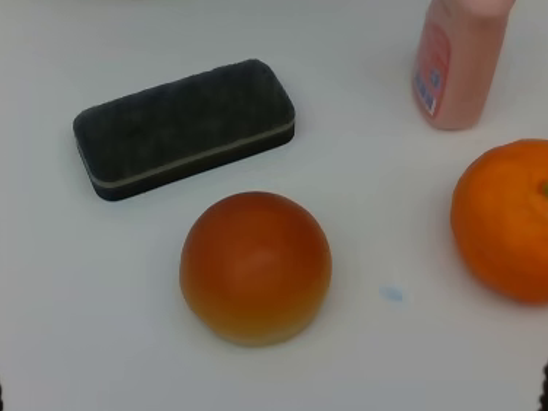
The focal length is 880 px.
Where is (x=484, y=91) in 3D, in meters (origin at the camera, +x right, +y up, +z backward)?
(0.100, 0.054, -0.421)

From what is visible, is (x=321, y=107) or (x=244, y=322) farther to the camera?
(x=321, y=107)

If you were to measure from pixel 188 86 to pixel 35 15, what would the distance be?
116 millimetres

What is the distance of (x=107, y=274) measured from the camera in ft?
1.268

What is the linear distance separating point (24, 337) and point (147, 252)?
0.210 feet

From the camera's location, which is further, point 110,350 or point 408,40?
point 408,40

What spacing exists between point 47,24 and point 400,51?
0.638ft

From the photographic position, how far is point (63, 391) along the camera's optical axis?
0.353 meters

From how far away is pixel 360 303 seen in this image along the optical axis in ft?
1.255

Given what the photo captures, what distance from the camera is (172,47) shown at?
47.6cm

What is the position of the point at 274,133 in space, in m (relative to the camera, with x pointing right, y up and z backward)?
(0.000, 0.034, -0.421)

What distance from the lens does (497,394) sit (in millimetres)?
360

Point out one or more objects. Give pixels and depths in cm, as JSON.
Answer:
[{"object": "eraser", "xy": [184, 127], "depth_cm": 41.7}]

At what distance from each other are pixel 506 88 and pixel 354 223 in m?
0.124

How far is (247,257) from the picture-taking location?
1.115 feet

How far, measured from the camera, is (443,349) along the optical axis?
0.372 m

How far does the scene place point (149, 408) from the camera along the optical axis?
350 mm

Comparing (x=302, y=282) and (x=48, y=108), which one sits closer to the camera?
(x=302, y=282)
